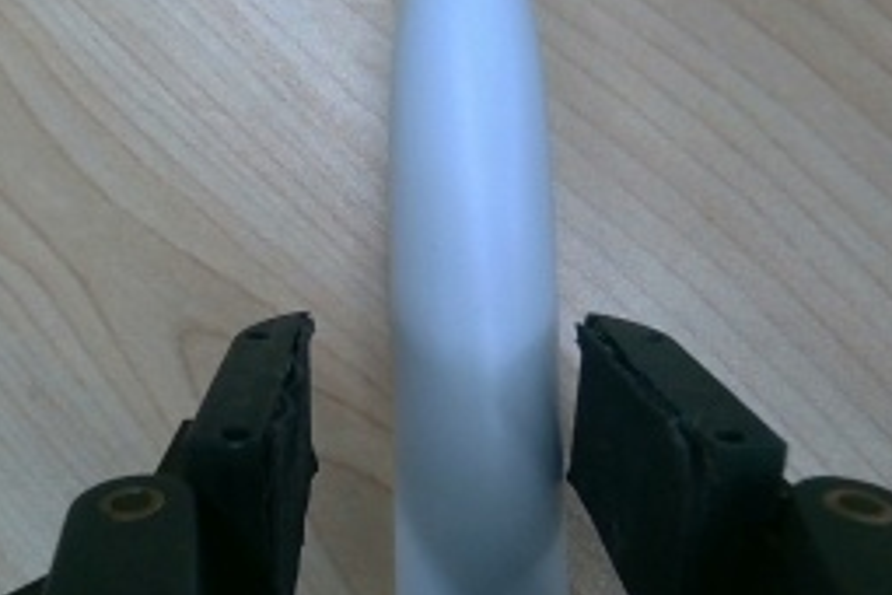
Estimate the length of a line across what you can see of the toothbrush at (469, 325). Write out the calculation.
Actual span ≈ 2.0 cm
Edges: (394, 327), (555, 323)
Span in the image = sqrt((555 - 394)^2 + (327 - 323)^2) = 161 px
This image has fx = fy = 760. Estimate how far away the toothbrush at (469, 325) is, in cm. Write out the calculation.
Depth = focal length * actual span / span in the image = 760 * 2.0 / 161 = 9.4 cm
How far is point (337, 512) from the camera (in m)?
0.126
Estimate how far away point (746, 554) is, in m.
0.070
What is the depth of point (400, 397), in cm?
9.6
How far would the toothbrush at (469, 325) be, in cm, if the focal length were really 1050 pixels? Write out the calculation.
Depth = focal length * actual span / span in the image = 1050 * 2.0 / 161 = 13.0 cm
